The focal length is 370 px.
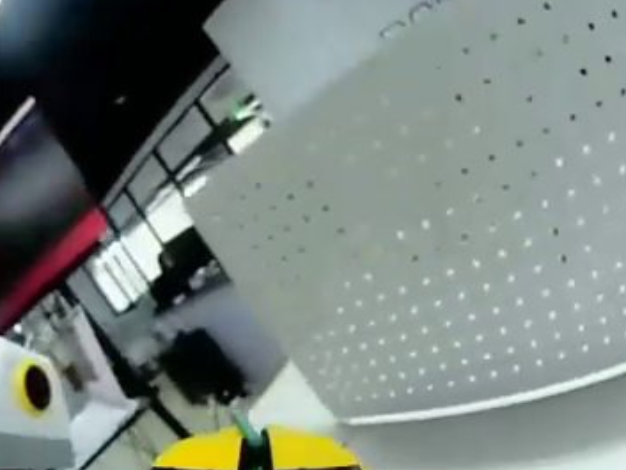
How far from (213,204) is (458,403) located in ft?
1.19

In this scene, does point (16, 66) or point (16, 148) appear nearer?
point (16, 148)

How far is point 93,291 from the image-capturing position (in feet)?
16.44

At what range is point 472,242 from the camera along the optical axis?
11.84 inches

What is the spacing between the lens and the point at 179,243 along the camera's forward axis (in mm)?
2968

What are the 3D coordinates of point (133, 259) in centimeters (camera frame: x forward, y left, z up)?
(506.3, 261.3, -35.4)

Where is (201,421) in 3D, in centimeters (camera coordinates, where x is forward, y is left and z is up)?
(241.9, 78.2, -136.7)

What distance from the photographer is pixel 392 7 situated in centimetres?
231.9

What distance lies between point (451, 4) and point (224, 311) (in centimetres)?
257.3

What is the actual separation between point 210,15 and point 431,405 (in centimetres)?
330.2

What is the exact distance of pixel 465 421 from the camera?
1.204 ft

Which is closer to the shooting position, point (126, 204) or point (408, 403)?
point (408, 403)

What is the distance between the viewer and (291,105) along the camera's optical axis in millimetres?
2819

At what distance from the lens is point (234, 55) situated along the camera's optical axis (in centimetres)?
280.1

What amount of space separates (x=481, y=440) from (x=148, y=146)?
4.97 meters

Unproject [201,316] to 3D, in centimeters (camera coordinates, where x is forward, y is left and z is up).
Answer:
(263.7, 81.5, -60.4)

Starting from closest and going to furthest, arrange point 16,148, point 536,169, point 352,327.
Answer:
point 536,169 → point 352,327 → point 16,148

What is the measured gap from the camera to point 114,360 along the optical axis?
816 mm

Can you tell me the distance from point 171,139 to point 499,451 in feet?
15.40

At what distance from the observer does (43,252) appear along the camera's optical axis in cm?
60.6

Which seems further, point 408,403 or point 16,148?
point 16,148

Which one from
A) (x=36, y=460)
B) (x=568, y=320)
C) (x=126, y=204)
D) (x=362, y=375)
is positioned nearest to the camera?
(x=36, y=460)

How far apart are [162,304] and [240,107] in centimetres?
220.3
